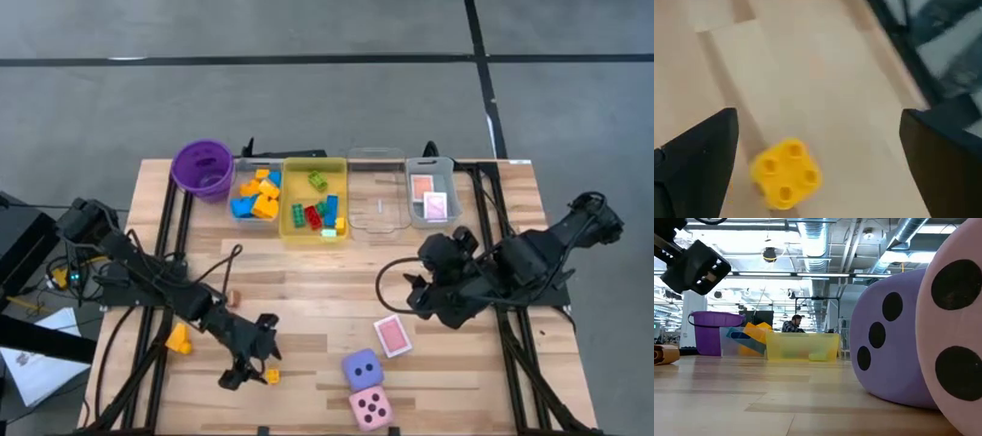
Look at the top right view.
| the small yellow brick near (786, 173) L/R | left |
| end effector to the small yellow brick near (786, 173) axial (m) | 0.04 |
